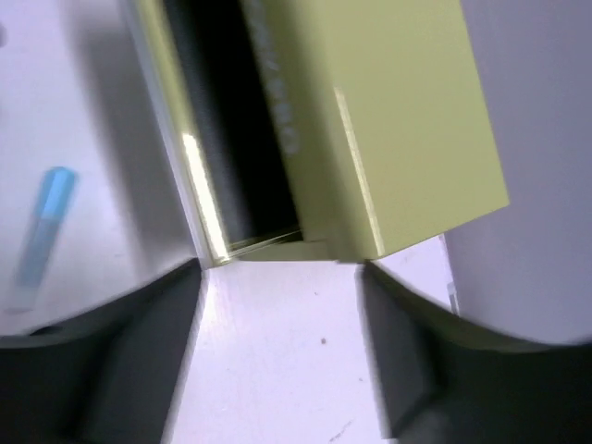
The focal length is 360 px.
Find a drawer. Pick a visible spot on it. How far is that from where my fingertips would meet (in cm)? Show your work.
Where the fingertips would meet: at (280, 268), depth ≈ 14.9 cm
Drawer: at (326, 129), depth ≈ 20.4 cm
Ahead = object depth − fingertip depth = 20.4 − 14.9 = 5.5 cm
Right of the fingertips ≈ 2.3 cm
Down from the fingertips ≈ -7.2 cm
Straight-line distance = √(ahead² + right² + down²) = √(5.5² + 2.3² + (-7.2)²) = 9.3 cm
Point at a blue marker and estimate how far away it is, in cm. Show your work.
Pixel: (60, 179)
Edge pixels: (16, 310), (64, 167)
Size in the image = √((64 − 16)² + (310 − 167)²) = 151 px
True size ≈ 12.3 cm
Distance = focal length × true size ÷ size in the image = 360 × 12.3 ÷ 151 = 29.3 cm
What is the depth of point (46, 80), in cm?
31.2
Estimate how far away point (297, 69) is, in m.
0.209
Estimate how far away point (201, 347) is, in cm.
35.4
